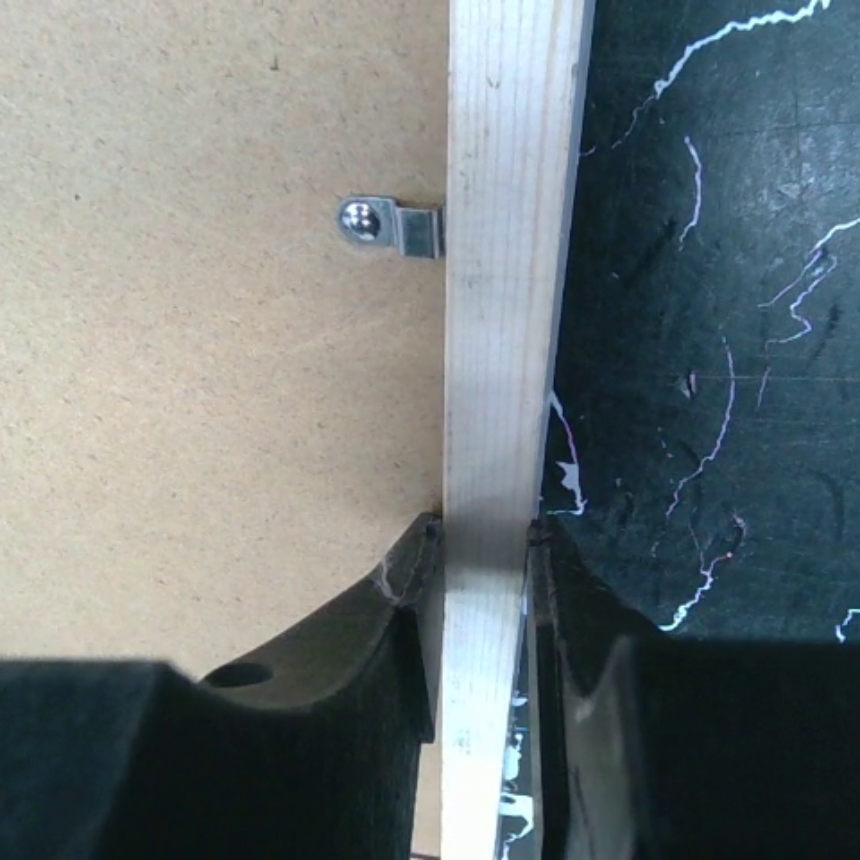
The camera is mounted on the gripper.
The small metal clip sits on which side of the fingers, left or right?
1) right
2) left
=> 2
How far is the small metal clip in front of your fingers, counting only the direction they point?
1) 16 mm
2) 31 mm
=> 1
